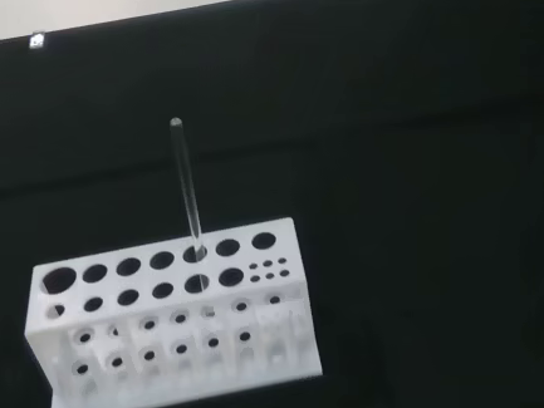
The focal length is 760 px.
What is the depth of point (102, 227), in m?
0.813
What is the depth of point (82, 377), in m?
0.642
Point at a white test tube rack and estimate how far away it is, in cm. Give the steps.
Position in the image: (175, 325)
Endpoints: (31, 349), (309, 295)
Apparent size = sqrt((309 - 31)^2 + (349 - 295)^2) = 283 px
Real size: about 22.8 cm
Depth = focal length * real size / apparent size = 760 * 22.8 / 283 = 61.2 cm
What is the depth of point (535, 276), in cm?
70.7
